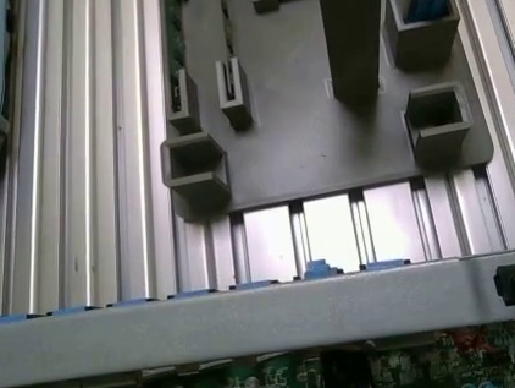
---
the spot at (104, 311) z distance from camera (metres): 0.13
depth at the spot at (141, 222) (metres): 0.33
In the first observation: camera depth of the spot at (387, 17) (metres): 0.31
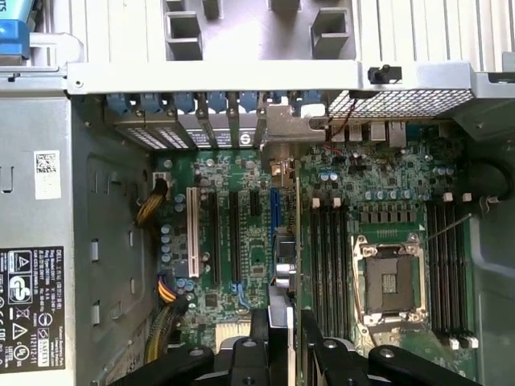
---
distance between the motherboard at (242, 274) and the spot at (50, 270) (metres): 0.18
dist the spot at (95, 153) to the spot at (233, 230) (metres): 0.15
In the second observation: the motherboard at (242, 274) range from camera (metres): 0.32
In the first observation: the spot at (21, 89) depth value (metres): 0.38
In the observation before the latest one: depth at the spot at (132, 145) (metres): 0.35
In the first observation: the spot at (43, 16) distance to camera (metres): 0.40
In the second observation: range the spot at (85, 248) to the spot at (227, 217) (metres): 0.15
